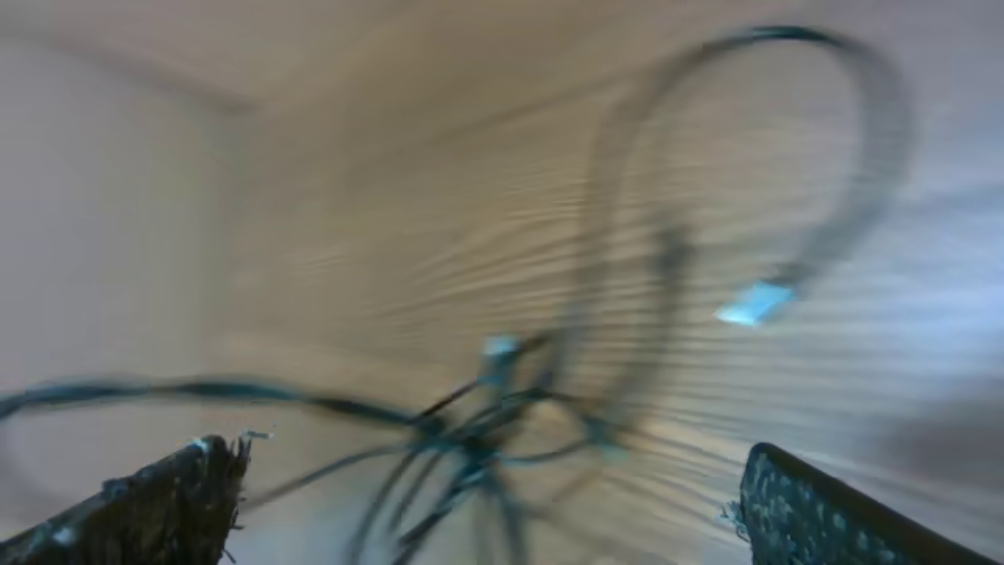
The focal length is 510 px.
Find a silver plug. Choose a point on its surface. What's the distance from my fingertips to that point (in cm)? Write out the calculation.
Where the fingertips would meet: at (496, 467), depth ≈ 9.5 cm
Silver plug: at (761, 302), depth ≈ 24.9 cm
Forward = object depth - fingertip depth = 24.9 - 9.5 = 15.4 cm
Right of the fingertips ≈ 13.0 cm
Down from the fingertips ≈ -2.4 cm
Straight-line distance = √(forward² + right² + down²) = √(15.4² + 13.0² + (-2.4)²) = 20.3 cm
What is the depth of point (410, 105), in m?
0.513
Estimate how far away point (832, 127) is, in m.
0.235
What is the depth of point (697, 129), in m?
0.283
